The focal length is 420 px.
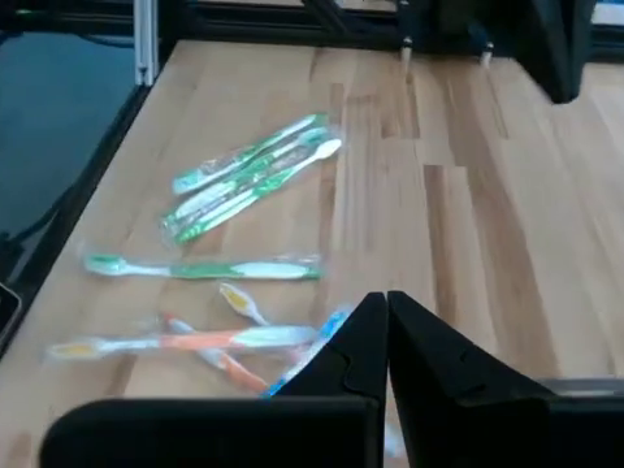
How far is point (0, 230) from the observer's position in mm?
380

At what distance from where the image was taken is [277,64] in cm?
54.9

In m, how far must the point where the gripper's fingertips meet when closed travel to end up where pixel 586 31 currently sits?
0.19

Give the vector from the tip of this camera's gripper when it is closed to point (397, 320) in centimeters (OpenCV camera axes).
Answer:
(-0.3, -0.1, -2.3)

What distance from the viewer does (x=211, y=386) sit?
0.969ft

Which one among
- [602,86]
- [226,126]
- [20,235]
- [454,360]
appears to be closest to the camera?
[454,360]

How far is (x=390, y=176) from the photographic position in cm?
41.8

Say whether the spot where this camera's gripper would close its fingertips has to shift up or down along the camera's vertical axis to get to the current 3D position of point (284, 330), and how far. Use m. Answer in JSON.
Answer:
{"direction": "down", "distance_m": 0.051}

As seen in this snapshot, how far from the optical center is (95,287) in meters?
0.35

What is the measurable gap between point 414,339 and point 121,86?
1.779ft

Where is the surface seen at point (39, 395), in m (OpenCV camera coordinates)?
(-0.182, 0.109, 0.298)

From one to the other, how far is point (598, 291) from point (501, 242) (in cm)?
8.8

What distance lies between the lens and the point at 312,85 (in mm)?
519

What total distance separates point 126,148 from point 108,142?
2.4 centimetres

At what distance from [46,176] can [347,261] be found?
1.002 feet

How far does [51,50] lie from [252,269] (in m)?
0.45

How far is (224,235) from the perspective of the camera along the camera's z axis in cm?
37.7

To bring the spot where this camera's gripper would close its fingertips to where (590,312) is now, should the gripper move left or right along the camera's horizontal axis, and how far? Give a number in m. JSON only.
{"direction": "right", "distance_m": 0.204}

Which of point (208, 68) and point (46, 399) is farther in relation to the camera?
point (208, 68)

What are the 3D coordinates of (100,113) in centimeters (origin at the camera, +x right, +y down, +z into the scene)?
(-23.3, -13.4, 48.8)

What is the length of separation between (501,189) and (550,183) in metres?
0.05

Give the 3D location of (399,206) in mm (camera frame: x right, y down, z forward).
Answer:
(84, -26, 394)

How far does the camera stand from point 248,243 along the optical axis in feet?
1.22

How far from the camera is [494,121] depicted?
468 mm

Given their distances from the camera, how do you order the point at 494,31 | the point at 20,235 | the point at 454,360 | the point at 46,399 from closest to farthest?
the point at 454,360
the point at 494,31
the point at 46,399
the point at 20,235

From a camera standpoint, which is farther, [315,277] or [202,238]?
[202,238]
